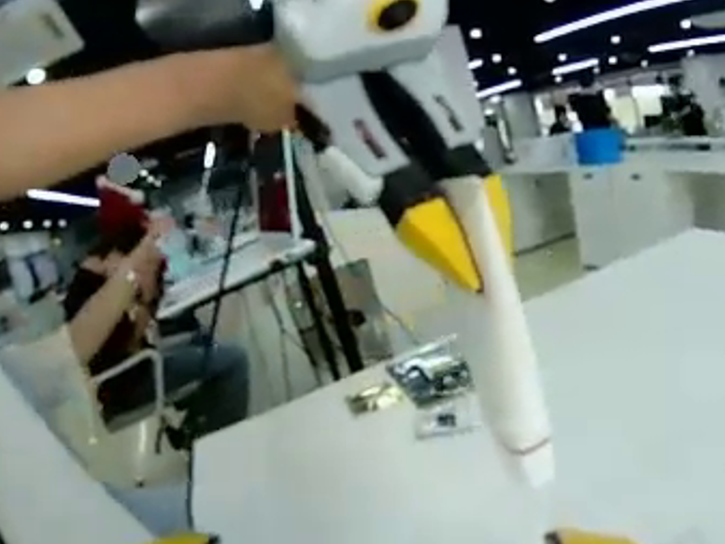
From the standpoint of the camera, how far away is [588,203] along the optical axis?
2685mm

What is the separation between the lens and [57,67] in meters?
2.725

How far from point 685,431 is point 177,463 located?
1.591 metres

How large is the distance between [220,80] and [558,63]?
6.162 meters

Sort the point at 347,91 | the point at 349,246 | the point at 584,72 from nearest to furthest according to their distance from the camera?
the point at 347,91
the point at 349,246
the point at 584,72

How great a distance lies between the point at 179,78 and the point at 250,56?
5.3 cm

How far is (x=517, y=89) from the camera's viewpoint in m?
5.137

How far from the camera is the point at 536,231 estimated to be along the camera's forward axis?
11.945 ft

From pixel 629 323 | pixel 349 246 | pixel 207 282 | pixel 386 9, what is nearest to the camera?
pixel 386 9

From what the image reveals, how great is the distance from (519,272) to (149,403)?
2.647 metres

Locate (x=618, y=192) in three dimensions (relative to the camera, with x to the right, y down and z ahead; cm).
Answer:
(154.2, -53.8, 241.3)

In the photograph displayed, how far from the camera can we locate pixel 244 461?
0.488m

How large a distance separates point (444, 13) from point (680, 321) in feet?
1.744

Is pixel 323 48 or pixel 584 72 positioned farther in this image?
pixel 584 72

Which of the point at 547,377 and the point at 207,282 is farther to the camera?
the point at 207,282

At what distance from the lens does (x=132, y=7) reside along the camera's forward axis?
8.136ft

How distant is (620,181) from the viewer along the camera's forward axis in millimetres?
2381

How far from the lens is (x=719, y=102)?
372.6cm

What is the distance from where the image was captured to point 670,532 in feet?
0.727

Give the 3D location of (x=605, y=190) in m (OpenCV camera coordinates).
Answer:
(1.507, -0.562, 2.515)

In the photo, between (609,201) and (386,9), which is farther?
(609,201)

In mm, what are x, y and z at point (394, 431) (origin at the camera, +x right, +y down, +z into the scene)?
(35, 174, 471)

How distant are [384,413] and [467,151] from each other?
0.373 metres
